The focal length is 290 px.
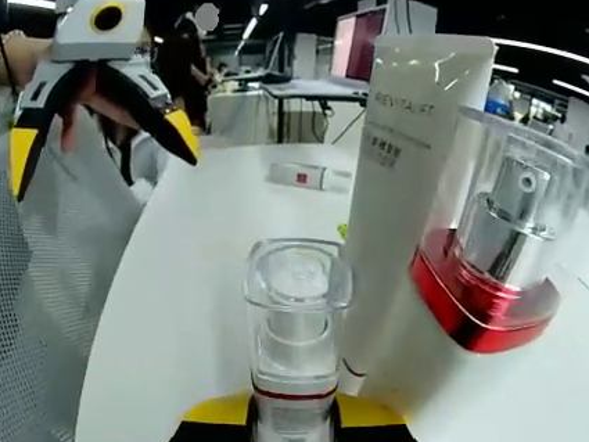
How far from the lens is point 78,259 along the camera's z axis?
0.799ft

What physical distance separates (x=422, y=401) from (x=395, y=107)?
0.10m

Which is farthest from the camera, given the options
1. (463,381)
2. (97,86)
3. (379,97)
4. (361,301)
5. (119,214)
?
(119,214)

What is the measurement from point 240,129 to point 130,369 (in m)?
1.85

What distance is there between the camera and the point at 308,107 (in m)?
1.82

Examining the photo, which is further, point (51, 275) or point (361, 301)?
point (51, 275)

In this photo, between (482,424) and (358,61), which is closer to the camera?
(482,424)

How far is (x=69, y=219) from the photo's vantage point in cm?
25.3

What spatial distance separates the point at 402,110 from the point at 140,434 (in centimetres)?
20.9

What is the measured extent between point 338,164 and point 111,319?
459 mm

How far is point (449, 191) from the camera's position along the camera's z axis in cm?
7.8

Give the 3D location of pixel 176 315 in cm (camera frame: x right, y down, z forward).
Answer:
(-9.4, 7.2, 20.9)

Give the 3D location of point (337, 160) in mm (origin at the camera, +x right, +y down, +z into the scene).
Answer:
(84, -122, 571)

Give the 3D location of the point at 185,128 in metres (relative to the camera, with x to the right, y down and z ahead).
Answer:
(-0.086, -0.076, 0.214)

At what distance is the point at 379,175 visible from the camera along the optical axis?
0.351 ft

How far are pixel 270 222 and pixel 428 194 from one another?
0.872 ft

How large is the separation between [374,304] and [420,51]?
0.324 ft

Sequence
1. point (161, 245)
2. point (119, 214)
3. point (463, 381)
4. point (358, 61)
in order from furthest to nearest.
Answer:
point (358, 61)
point (119, 214)
point (161, 245)
point (463, 381)

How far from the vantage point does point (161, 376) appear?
0.525ft

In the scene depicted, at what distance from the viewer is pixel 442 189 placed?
80 mm

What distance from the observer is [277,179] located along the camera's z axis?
0.45m

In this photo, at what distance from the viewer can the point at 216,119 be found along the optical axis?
183.6 cm

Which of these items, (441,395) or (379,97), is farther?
(379,97)
